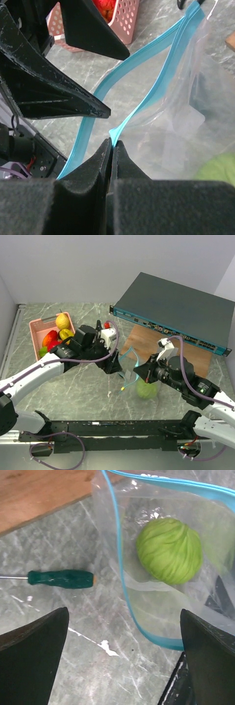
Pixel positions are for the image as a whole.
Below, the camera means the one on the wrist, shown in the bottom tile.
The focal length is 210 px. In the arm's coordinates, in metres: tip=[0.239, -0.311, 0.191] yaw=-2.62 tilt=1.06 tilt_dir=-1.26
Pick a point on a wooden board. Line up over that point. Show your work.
Wooden board: at (24, 494)
Spot straight below the gripper: (86, 615)
Gap right in the image: about -0.093 m
Gap up in the image: about 0.161 m
Image right, in the arm's axes = (cos(yaw), sin(yaw)) = (cos(-2.62), sin(-2.62)) = (-0.867, -0.498)
Image up, in the arm's axes = (-sin(yaw), cos(yaw)) = (0.498, -0.867)
Move = gap right * image right + gap up * image up = -0.093 * (-0.867, -0.498) + 0.161 * (0.498, -0.867) = (0.161, -0.093) m
Target = tip + move = (0.239, -0.311) + (0.161, -0.093) = (0.400, -0.404) m
Distance to move = sqrt(0.161^2 + (-0.093)^2) = 0.186 m
Already lined up (within 0.02 m)? 0.186 >= 0.02, so no
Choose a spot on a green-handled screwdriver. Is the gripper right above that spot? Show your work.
Green-handled screwdriver: at (60, 579)
Spot straight below the gripper: (86, 615)
Gap right in the image: about -0.040 m
Gap up in the image: about 0.048 m
Image right, in the arm's axes = (cos(yaw), sin(yaw)) = (cos(-2.62), sin(-2.62)) = (-0.867, -0.498)
Image up, in the arm's axes = (-sin(yaw), cos(yaw)) = (0.498, -0.867)
Move = gap right * image right + gap up * image up = -0.040 * (-0.867, -0.498) + 0.048 * (0.498, -0.867) = (0.059, -0.022) m
Target = tip + move = (0.239, -0.311) + (0.059, -0.022) = (0.298, -0.333) m
Distance to move = sqrt(0.059^2 + (-0.022)^2) = 0.063 m
Lined up (within 0.02 m)? 0.063 >= 0.02, so no
